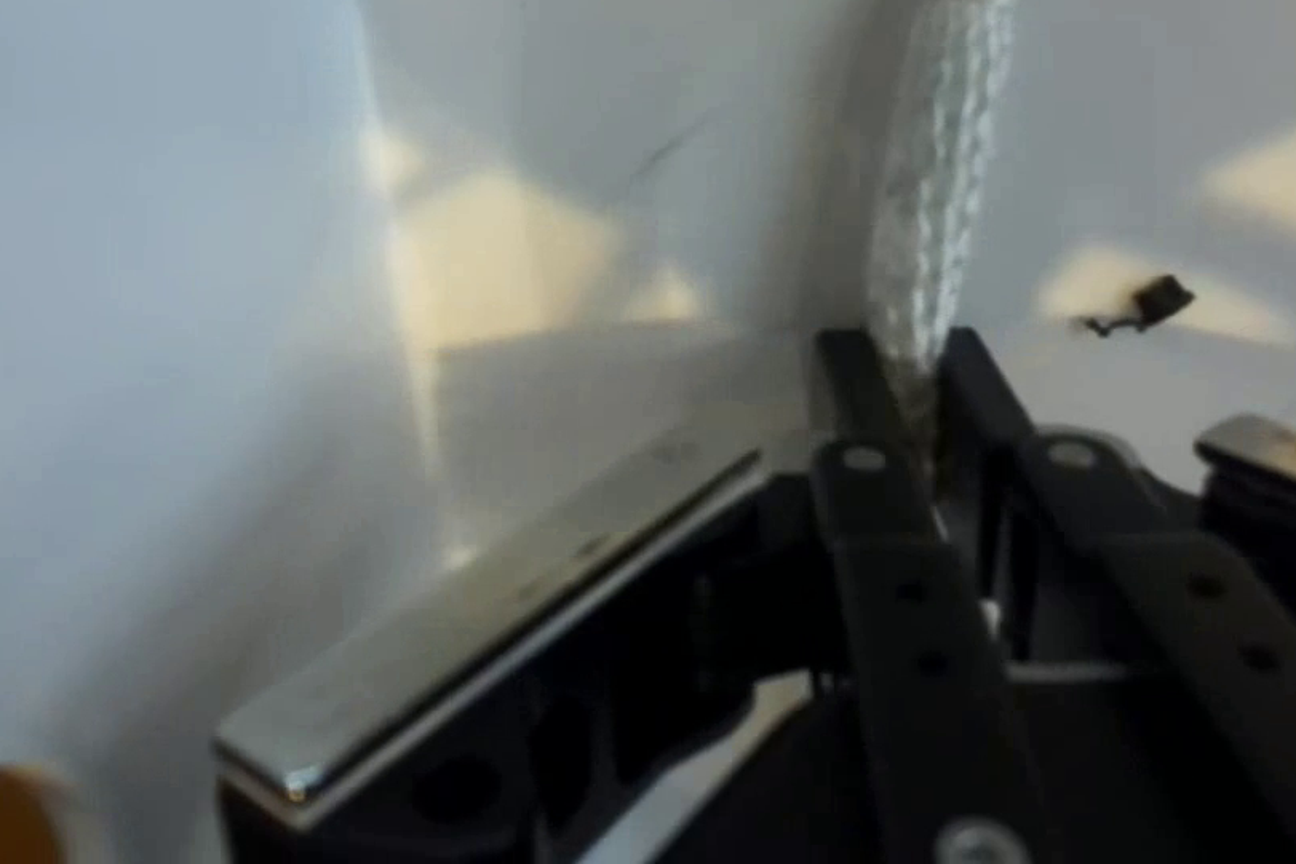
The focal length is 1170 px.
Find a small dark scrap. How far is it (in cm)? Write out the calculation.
Location: (1162, 301)
Edges: (1094, 333), (1185, 286)
Apparent size = √((1185 - 1094)² + (333 - 286)²) = 102 px
Actual size ≈ 1.5 cm
Depth = focal length × actual size / apparent size = 1170 × 1.5 / 102 = 17.2 cm
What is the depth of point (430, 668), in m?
0.094
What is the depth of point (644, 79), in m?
0.169
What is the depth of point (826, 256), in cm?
17.6
